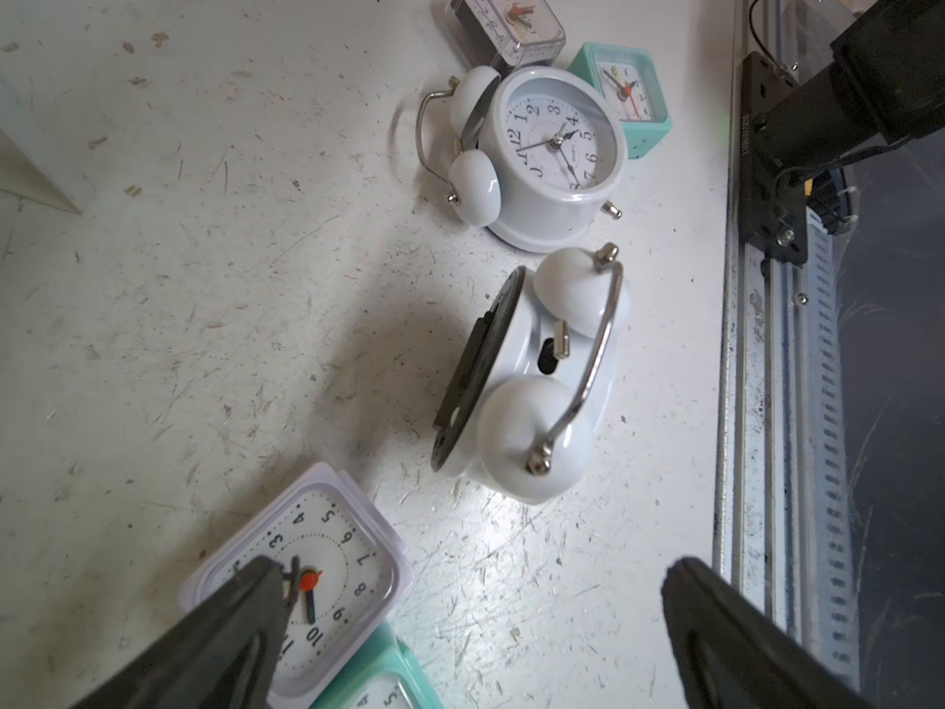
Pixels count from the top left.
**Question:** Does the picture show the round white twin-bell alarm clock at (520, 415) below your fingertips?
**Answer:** no

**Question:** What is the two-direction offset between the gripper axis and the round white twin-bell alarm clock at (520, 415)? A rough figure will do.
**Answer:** 1 cm right; 2 cm up

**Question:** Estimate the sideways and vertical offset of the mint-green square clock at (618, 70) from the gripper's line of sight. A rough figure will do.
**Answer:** 10 cm right; 13 cm up

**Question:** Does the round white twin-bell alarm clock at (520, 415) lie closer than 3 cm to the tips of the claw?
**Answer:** no

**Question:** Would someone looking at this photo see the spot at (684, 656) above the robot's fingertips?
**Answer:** no

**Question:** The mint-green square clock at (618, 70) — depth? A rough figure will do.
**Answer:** 27 cm

